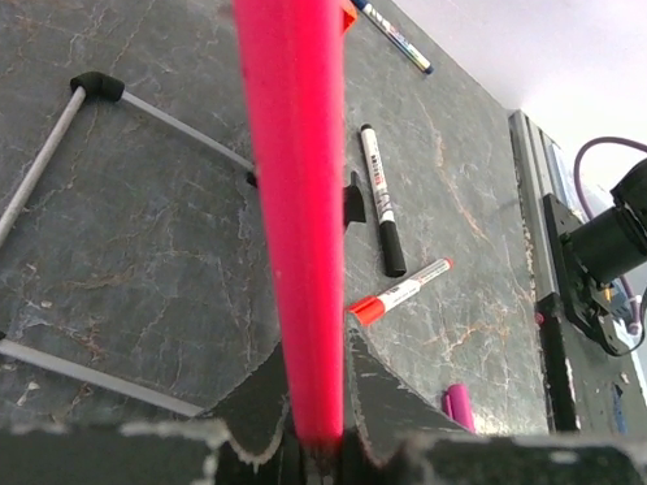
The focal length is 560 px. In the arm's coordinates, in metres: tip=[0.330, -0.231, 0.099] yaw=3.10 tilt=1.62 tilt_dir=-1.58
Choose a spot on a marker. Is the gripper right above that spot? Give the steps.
Marker: at (386, 219)
Where the gripper would land: (179, 447)
Error right in the image ≈ 0.110 m
Error up in the image ≈ 0.185 m
Image right, in the arm's axes = (cos(yaw), sin(yaw)) = (cos(3.10), sin(3.10)) = (-0.999, 0.042)
Image up, in the arm's axes = (-sin(yaw), cos(yaw)) = (-0.042, -0.999)
Move = error right × image right + error up × image up = 0.110 × (-0.999, 0.042) + 0.185 × (-0.042, -0.999) = (-0.118, -0.180) m
New position = tip + move = (0.330, -0.231) + (-0.118, -0.180) = (0.212, -0.411) m
Length of the move = √((-0.118)² + (-0.180)²) = 0.215 m
Lined up (within 0.02 m)? 0.215 ≥ 0.02, so no
